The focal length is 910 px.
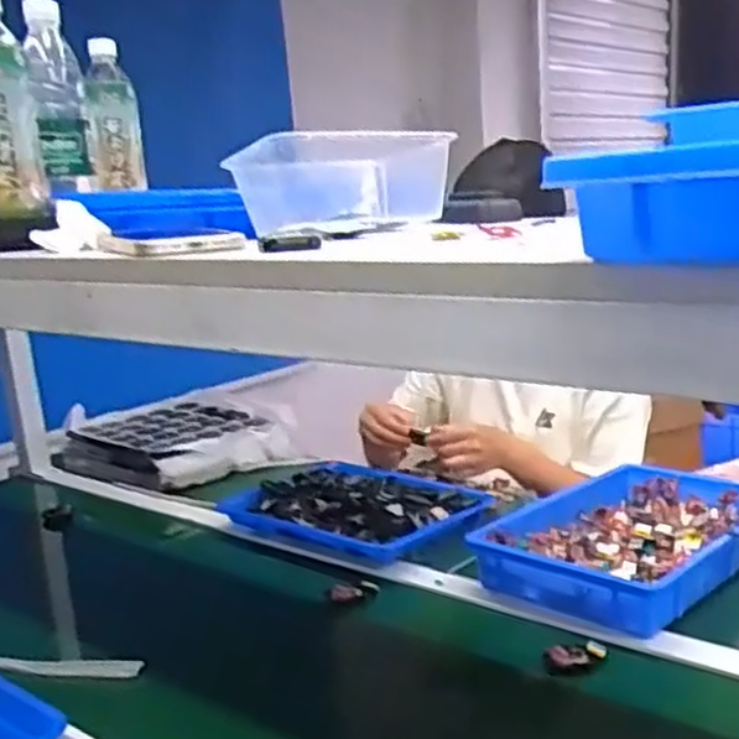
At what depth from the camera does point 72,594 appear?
169.0 cm

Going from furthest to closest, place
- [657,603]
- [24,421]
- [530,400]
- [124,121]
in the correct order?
[24,421] → [530,400] → [124,121] → [657,603]

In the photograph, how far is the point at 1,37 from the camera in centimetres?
83.0

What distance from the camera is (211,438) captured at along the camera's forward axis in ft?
4.719

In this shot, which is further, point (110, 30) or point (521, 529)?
point (110, 30)

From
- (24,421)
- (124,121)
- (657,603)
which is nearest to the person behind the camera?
(657,603)

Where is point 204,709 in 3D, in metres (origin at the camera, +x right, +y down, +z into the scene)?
(-0.161, 0.335, 0.878)

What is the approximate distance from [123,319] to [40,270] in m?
0.113

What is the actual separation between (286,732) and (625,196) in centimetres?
81.7

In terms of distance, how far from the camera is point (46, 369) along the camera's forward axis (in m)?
1.552

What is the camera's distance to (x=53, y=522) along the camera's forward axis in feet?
4.471

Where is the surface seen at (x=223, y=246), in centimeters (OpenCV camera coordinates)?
(-9.5, -7.9, 61.4)

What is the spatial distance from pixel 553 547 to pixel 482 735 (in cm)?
33.9

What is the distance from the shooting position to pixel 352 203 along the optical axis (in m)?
0.703

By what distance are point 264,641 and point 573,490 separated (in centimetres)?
44.5

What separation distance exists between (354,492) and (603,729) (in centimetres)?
47.3

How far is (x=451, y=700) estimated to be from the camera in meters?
1.152

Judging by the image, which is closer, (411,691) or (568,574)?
(568,574)

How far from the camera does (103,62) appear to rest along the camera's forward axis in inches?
41.19

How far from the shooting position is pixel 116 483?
141.4cm

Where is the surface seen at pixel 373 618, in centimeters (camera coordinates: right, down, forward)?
(0.5, 29.8, 106.5)

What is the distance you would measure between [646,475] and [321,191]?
2.279 feet
